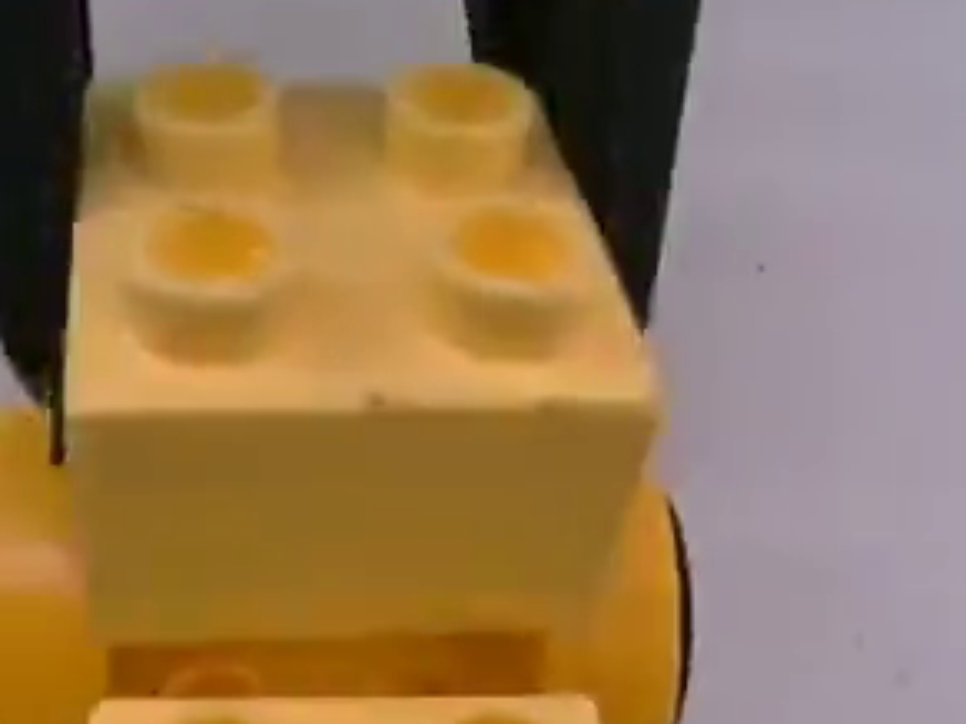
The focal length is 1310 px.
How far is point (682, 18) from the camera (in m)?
0.08
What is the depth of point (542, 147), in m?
0.09
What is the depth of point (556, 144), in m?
0.09
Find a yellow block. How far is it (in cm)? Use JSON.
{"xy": [366, 386], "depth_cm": 7.1}
